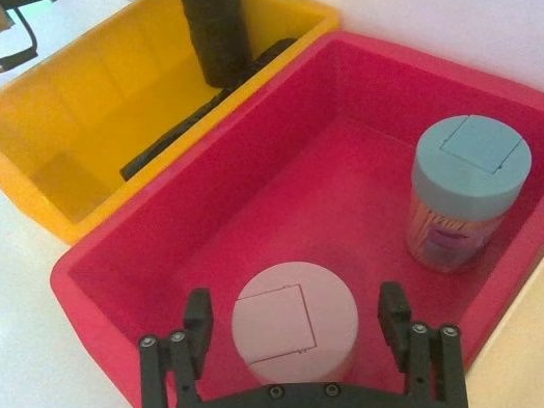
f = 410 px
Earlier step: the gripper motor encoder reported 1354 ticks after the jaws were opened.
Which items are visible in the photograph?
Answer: A yellow bin holding dark objects, a red bin holding two lidded containers, and a black gripper are visible.
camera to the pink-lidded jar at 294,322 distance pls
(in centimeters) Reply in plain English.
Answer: From where the picture was taken, the pink-lidded jar at 294,322 is about 15.6 cm away.
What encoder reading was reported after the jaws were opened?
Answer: The encoder reading reported was 1354 ticks.
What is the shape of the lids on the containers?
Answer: Round and flat
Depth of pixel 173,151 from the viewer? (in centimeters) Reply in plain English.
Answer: From where the picture was taken, pixel 173,151 is about 24.6 cm away.
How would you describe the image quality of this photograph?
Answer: Slightly grainy and soft
